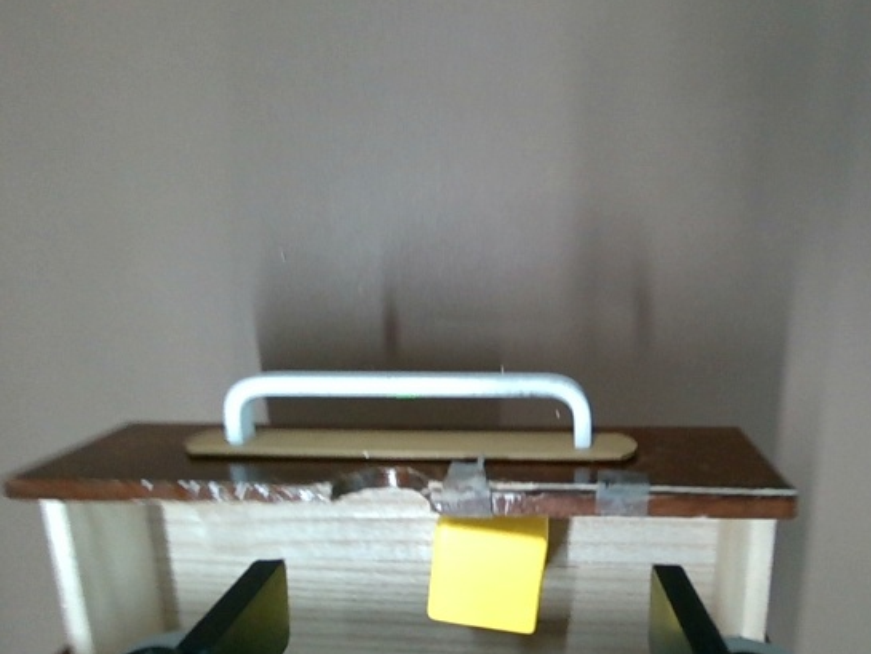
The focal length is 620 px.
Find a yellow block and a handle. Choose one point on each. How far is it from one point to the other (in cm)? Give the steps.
Yellow block: at (488, 560), depth ≈ 27.2 cm
Handle: at (272, 384), depth ≈ 27.9 cm
Offset in the image plane ≈ 12.5 cm
Depth offset = 27.9 - 27.2 = 0.7 cm
Distance = sqrt(offset in the image plane^2 + depth offset^2) = sqrt(12.5^2 + 0.7^2) = 12.5 cm
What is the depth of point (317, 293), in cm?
42.4
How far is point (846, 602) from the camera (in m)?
0.456
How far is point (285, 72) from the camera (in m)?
0.388
